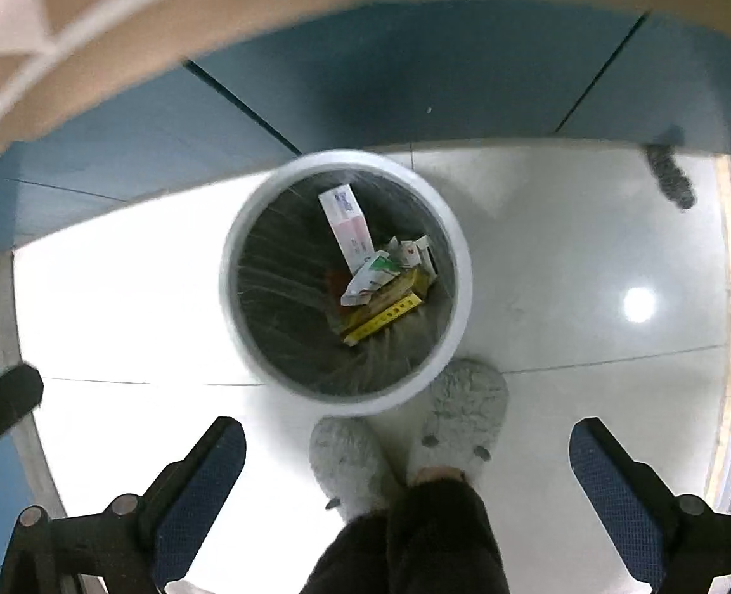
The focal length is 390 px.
Query: For my depth test, please say which of the surface at x=332, y=520 and the surface at x=614, y=248 is the farther object.
Result: the surface at x=332, y=520
Query: Not the pixel distance, the real one: how far is the surface at x=485, y=56 from the surface at x=614, y=248, in cm?
Result: approx. 43.8 centimeters
Query: Compare the depth of the surface at x=367, y=242 and the surface at x=485, y=56; which is closer to the camera?
Result: the surface at x=485, y=56
Query: Can you tell me which is farther away, the surface at x=486, y=210 or the surface at x=135, y=225?
Result: the surface at x=135, y=225
Query: What's the distance from my viewpoint to the surface at x=530, y=141, in cm?
Result: approx. 55.9 centimeters
Query: How far apart are the surface at x=367, y=242 and the surface at x=332, y=520 in real space, point to point, in cm?
Result: approx. 53.5 centimeters
